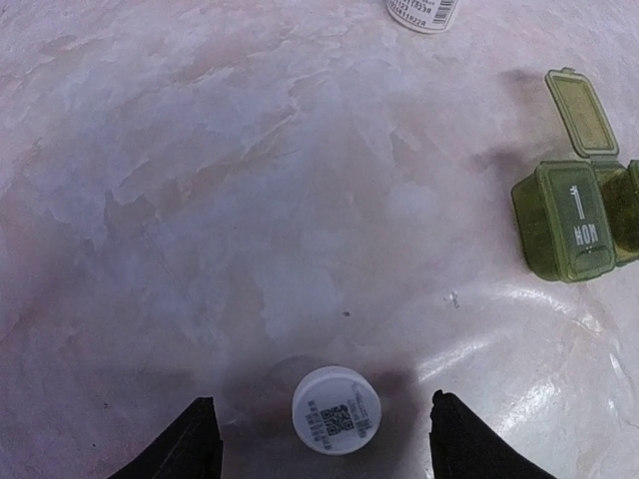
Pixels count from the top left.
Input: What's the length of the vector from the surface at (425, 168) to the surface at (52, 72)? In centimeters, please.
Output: approx. 18.8cm
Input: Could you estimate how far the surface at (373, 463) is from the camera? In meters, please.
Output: approx. 0.098m
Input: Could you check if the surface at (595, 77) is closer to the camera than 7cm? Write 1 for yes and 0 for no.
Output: 0
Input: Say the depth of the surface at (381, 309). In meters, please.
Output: approx. 0.111m
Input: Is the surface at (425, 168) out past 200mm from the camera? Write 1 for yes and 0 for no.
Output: 0
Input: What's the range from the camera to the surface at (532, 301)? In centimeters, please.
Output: approx. 11.3cm
